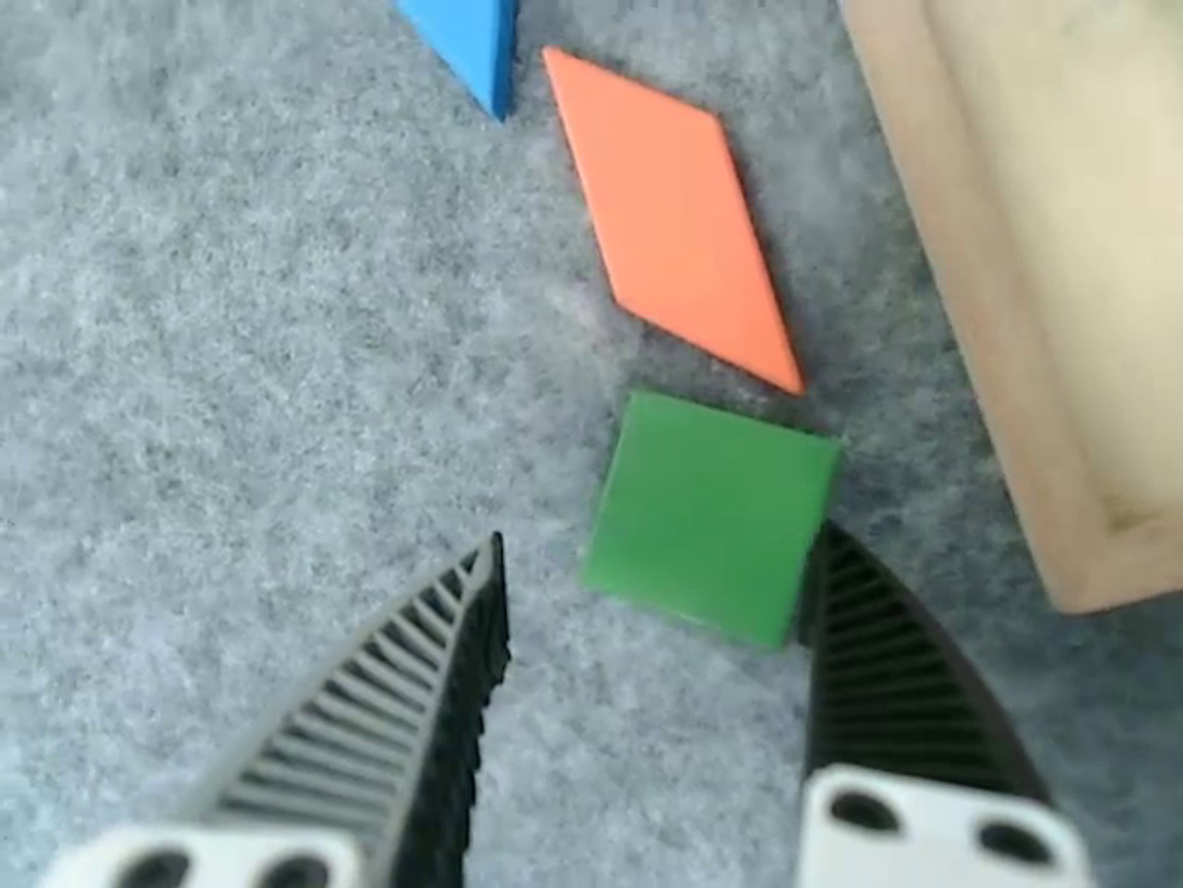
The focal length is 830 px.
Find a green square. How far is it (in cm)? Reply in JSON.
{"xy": [710, 518], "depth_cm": 13.8}
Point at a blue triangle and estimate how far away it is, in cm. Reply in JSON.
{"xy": [468, 39], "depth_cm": 15.1}
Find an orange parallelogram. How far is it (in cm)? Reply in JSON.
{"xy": [675, 213], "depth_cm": 14.0}
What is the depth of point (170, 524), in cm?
17.8
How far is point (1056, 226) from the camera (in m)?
0.131
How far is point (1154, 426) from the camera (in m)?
0.127
